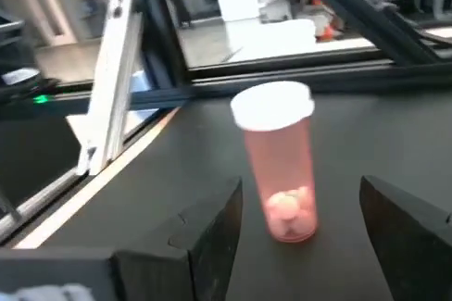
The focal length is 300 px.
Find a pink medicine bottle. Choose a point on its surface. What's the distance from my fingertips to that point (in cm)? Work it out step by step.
Where the fingertips would meet: at (300, 187), depth ≈ 10.9 cm
Pink medicine bottle: at (280, 166), depth ≈ 10.6 cm
Ahead = object depth - fingertip depth = 10.6 - 10.9 = -0.3 cm
Right of the fingertips ≈ -0.8 cm
Down from the fingertips ≈ -0.8 cm
Distance = sqrt(ahead^2 + right^2 + down^2) = sqrt((-0.3)^2 + (-0.8)^2 + (-0.8)^2) = 1.2 cm
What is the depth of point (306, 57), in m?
0.29
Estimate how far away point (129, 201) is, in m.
0.17
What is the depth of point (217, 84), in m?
0.28
